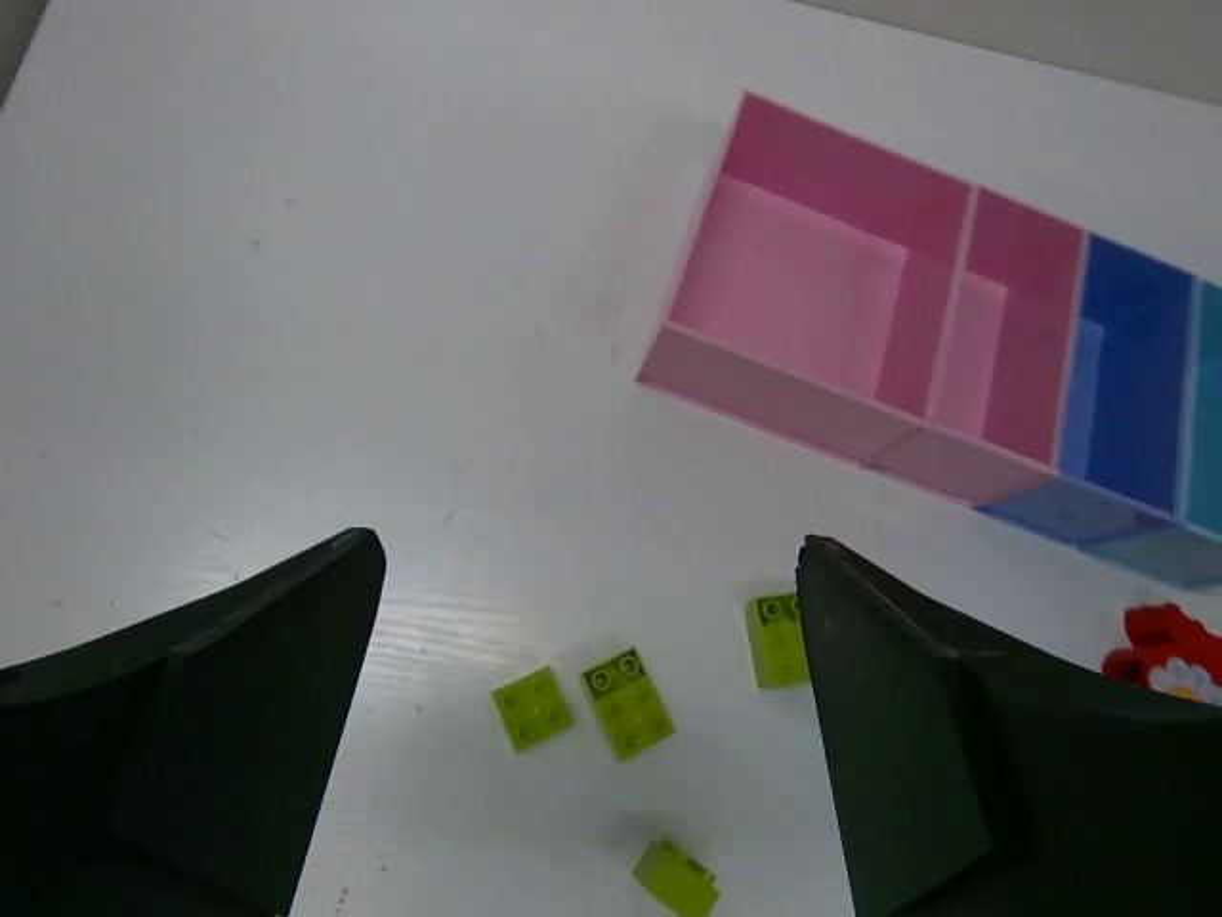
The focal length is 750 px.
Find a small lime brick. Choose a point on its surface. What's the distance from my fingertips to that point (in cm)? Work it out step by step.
Where the fingertips would meet: at (580, 549), depth ~ 14.9 cm
Small lime brick: at (531, 705), depth ~ 36.3 cm
Forward = object depth - fingertip depth = 36.3 - 14.9 = 21.4 cm
Right of the fingertips ~ -3.2 cm
Down from the fingertips ~ 10.0 cm
Straight-line distance = sqrt(forward**2 + right**2 + down**2) = sqrt(21.4**2 + (-3.2)**2 + 10.0**2) = 23.8 cm
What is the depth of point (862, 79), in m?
0.54
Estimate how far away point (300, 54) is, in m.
0.47
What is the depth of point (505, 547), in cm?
40.2
